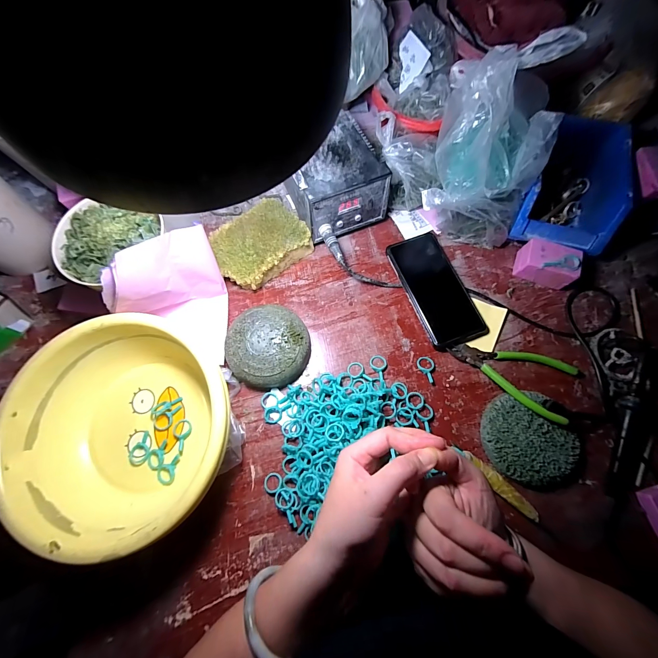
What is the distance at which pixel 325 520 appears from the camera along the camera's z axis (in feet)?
0.75

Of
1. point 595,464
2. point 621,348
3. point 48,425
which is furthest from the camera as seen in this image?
point 621,348

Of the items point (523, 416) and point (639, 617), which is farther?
point (523, 416)

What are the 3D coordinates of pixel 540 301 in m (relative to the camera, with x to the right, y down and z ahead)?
(0.298, -0.038, 0.435)

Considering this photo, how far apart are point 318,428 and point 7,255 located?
0.46 metres

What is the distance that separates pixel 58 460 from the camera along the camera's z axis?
32.3 cm

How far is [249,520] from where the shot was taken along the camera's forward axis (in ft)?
1.12

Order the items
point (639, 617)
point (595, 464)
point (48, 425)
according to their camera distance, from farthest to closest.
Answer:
point (595, 464) > point (48, 425) > point (639, 617)

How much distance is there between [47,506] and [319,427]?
0.924 feet

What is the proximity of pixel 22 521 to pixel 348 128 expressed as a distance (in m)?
0.56

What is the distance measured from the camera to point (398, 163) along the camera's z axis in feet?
1.43

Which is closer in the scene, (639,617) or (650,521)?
(639,617)

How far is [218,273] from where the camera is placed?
40.4 centimetres

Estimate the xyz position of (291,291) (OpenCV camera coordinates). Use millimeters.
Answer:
(-54, -52, 435)

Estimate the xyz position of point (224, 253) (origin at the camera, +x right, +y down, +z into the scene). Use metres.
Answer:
(-0.143, -0.102, 0.418)

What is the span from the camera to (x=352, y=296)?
43.3cm

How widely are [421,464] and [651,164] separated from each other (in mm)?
497

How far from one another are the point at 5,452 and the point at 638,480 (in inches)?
27.08

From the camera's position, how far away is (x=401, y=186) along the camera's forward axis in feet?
1.47

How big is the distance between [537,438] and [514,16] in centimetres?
56.9

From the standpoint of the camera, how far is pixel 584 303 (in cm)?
43.3

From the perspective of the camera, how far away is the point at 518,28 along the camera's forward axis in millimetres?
449

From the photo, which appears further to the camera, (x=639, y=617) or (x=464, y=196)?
(x=464, y=196)
